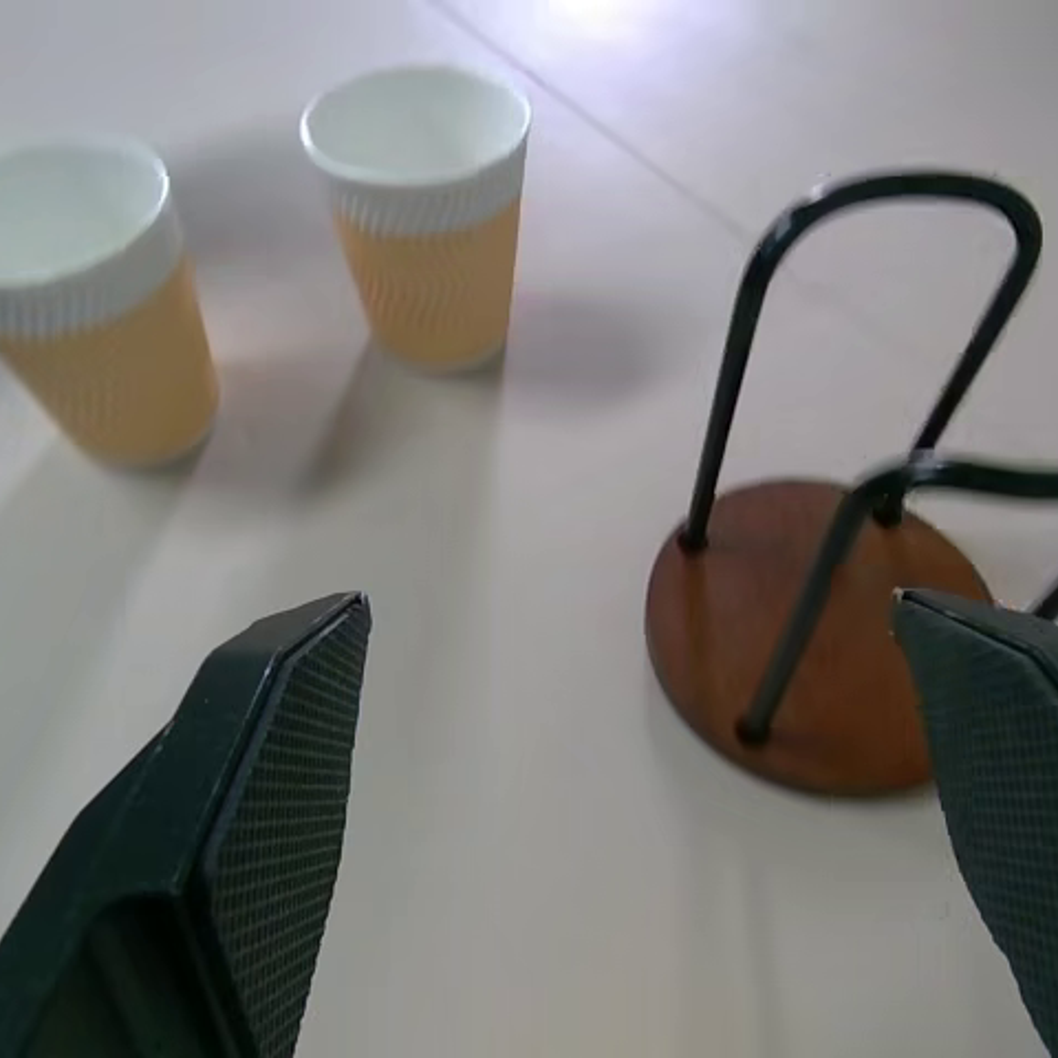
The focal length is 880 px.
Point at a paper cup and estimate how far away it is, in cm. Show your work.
Location: (95, 320)
Endpoints: (21, 151), (93, 454)
Size in pixels = sqrt((93 - 21)^2 + (454 - 151)^2) = 311 px
True size ≈ 9.6 cm
Distance from the camera = focal length * true size / size in pixels = 880 * 9.6 / 311 = 27.2 cm
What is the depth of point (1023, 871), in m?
0.077
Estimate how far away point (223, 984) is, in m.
0.061
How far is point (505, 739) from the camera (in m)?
0.245
